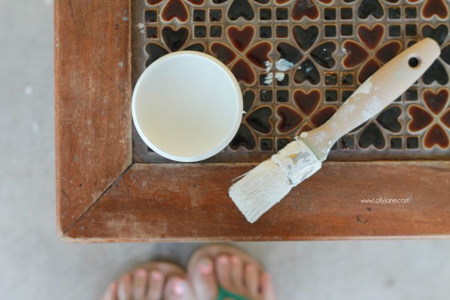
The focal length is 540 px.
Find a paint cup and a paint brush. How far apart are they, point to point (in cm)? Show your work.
Paint cup: at (186, 106), depth ≈ 45.5 cm
Paint brush: at (328, 134), depth ≈ 45.3 cm
Gap across the image ≈ 12.1 cm
Depth gap = 45.5 - 45.3 = 0.2 cm
Straight-line distance = sqrt(gap across the image^2 + depth gap^2) = sqrt(12.1^2 + 0.2^2) = 12.1 cm
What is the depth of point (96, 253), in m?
0.62
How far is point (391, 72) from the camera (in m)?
0.45
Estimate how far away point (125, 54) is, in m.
0.47
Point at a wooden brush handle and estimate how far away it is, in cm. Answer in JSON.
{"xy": [375, 94], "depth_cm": 44.8}
